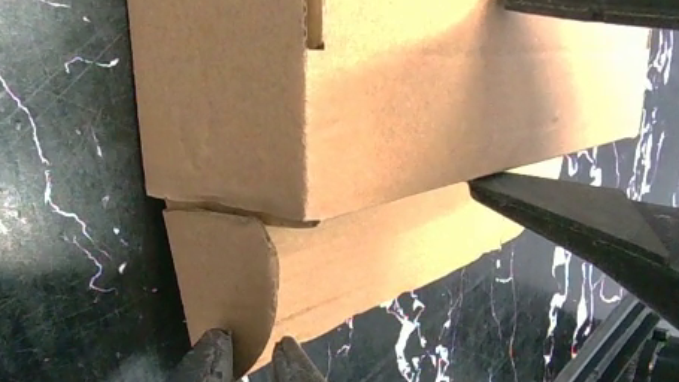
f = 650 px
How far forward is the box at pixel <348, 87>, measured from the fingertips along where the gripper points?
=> 2.1 centimeters
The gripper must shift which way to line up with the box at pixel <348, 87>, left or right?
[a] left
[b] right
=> b
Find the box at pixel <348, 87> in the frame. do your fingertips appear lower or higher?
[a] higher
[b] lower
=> b
